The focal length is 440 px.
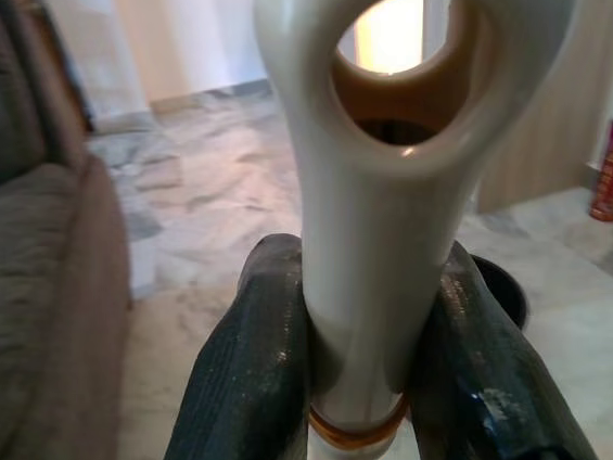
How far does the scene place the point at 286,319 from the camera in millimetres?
66

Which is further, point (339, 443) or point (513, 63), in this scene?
point (339, 443)

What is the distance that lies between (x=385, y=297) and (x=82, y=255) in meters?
0.937

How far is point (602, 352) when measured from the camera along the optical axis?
3.167 feet

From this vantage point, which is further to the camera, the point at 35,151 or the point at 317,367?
the point at 35,151

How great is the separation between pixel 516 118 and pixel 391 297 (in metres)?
0.032

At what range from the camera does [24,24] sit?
3.082 ft

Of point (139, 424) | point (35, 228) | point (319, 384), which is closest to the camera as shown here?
point (319, 384)

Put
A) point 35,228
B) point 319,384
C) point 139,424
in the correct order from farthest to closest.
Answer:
point 139,424
point 35,228
point 319,384

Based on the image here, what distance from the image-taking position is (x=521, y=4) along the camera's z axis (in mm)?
54

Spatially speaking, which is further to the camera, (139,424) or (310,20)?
(139,424)

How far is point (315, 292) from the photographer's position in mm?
65

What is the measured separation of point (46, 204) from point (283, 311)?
3.018 ft

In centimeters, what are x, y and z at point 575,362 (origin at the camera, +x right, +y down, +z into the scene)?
(59.4, 29.4, 95.0)

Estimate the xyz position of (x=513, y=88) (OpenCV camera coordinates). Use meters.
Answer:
(0.029, -0.020, 0.060)

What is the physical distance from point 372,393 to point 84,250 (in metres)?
0.934

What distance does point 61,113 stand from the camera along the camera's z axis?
100.6cm

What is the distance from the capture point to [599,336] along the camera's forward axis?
1.002m

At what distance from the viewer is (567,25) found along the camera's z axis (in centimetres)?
6.0

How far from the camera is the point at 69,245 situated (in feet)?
2.794

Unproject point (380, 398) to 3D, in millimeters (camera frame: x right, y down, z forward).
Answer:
(13, 30, 78)

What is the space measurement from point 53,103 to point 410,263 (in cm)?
112.3
